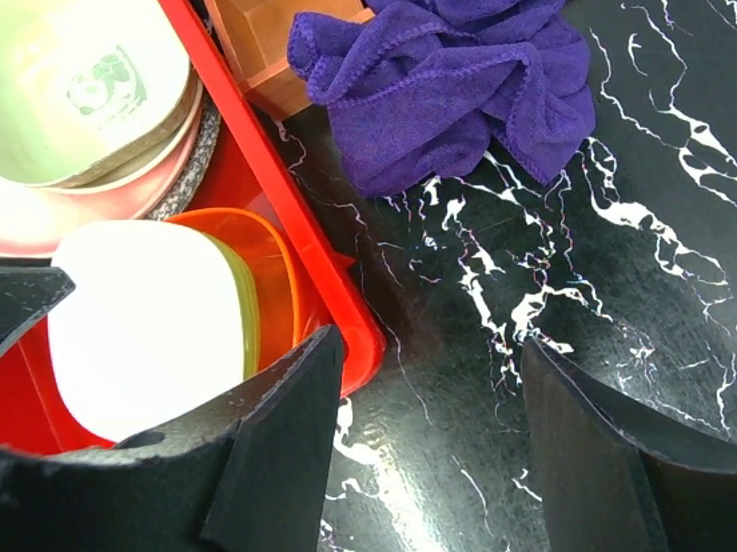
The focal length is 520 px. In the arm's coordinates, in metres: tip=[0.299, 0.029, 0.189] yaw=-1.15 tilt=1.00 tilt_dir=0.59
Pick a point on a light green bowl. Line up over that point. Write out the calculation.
Light green bowl: pixel (94, 58)
Going straight down, the gripper lands at: (504, 346)
Gap right in the picture ≈ -0.270 m
Gap up in the picture ≈ 0.197 m
Picture right, in the arm's axes = (cos(yaw), sin(yaw)) = (cos(-1.15), sin(-1.15)) = (0.408, -0.913)
Picture up, in the arm's axes = (-sin(yaw), cos(yaw)) = (0.913, 0.408)
Move = gap right × picture right + gap up × picture up = -0.270 × (0.408, -0.913) + 0.197 × (0.913, 0.408) = (0.070, 0.327) m
Target = tip + move = (0.299, 0.029) + (0.070, 0.327) = (0.369, 0.356) m
Length of the move = √(0.070² + 0.327²) = 0.334 m
Lined up to begin with (within 0.02 m)? 0.334 ≥ 0.02, so no
